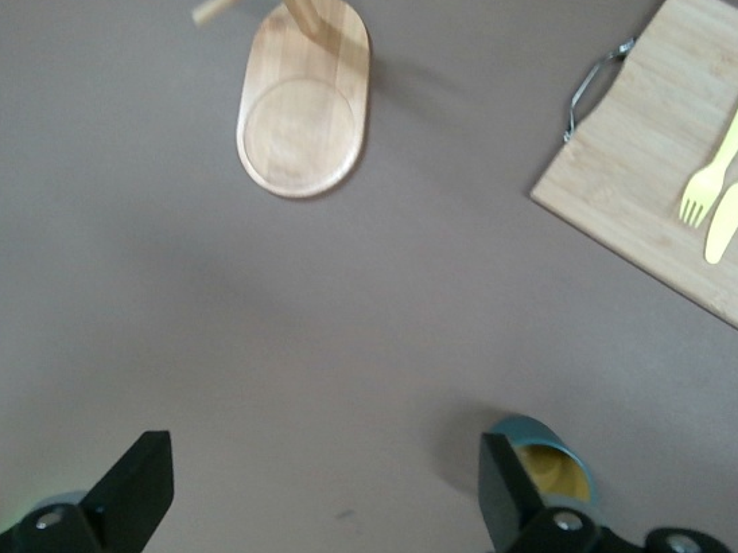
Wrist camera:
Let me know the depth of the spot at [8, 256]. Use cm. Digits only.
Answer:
60.3
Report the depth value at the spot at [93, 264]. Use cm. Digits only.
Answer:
58.3
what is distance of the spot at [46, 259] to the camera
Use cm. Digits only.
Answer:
59.4
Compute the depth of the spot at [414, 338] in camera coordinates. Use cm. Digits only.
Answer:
51.7
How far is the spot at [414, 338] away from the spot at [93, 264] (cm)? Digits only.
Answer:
37.0
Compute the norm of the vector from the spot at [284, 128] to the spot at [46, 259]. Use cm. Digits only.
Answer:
32.0
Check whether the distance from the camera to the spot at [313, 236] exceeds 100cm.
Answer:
Nope.
